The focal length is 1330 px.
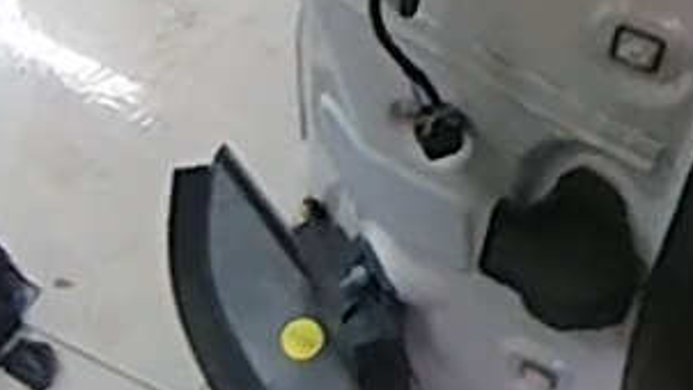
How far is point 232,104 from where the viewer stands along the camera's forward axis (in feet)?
5.374

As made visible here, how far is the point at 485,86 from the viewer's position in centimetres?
57.8

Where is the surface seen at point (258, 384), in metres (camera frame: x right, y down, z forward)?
(-0.054, 0.114, 0.811)

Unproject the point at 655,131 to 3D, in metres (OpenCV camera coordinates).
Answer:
(0.124, -0.026, 0.538)

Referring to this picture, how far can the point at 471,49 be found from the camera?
1.864ft

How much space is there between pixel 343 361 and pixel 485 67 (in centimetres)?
29.2

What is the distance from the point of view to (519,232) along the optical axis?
0.600 meters

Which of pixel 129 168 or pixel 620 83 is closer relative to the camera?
pixel 620 83

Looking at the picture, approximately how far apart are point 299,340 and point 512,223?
25.3 centimetres

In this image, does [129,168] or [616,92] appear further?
[129,168]

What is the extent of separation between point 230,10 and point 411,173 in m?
1.101

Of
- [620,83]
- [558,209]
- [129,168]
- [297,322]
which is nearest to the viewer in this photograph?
[620,83]

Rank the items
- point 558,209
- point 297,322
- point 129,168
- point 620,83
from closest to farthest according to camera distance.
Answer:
point 620,83 → point 558,209 → point 297,322 → point 129,168

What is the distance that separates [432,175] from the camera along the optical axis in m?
0.634

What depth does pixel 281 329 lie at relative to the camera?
2.694 feet

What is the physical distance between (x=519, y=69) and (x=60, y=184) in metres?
1.180

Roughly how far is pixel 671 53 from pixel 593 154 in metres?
0.074

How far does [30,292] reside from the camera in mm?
1583

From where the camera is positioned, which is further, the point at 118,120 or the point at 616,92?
the point at 118,120

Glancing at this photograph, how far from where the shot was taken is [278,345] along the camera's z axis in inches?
32.21

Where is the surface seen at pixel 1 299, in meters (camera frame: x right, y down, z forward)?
(-0.412, 0.125, 1.582)

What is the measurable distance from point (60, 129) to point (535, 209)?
1177 millimetres

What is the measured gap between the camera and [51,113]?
1.692 meters
